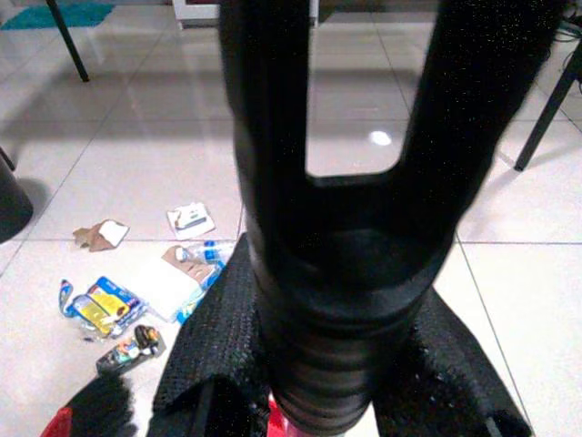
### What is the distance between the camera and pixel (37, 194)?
1.017 m.

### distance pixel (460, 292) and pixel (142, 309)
0.660 m.

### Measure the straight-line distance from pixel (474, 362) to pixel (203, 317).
0.046 m.

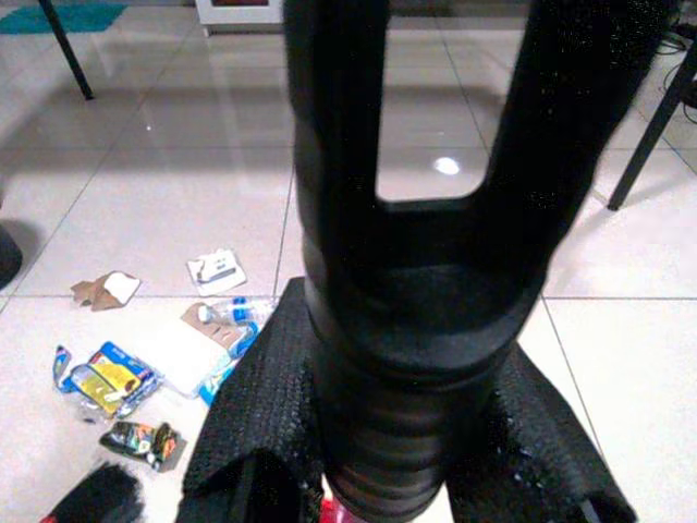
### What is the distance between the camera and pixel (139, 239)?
0.980 m.

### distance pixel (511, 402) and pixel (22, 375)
0.929 m.

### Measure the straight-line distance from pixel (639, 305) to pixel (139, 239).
1.036 m.

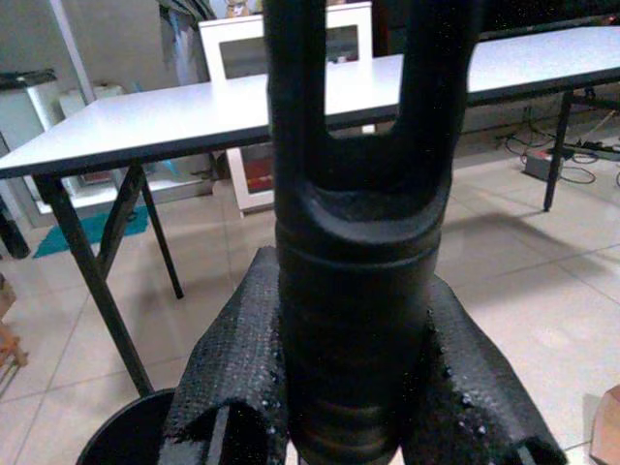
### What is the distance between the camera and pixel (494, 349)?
0.064 m.

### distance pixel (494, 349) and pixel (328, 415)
0.029 m.

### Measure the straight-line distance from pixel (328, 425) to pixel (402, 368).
0.017 m.

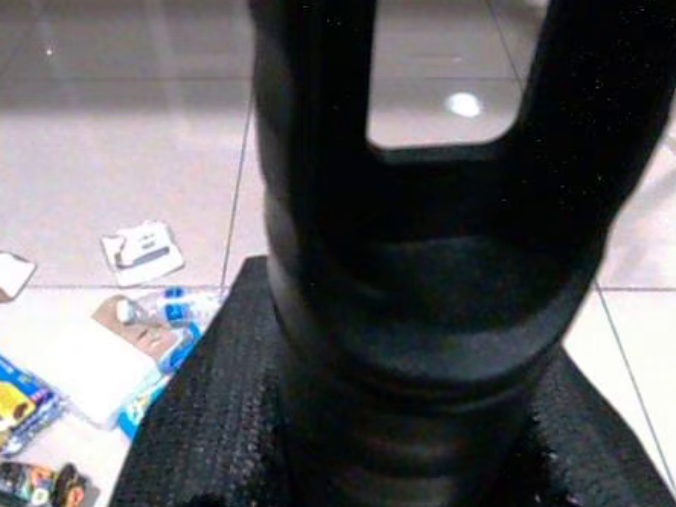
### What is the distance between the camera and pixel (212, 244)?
0.912 m.

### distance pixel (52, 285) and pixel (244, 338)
0.890 m.

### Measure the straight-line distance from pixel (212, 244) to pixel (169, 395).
0.862 m.

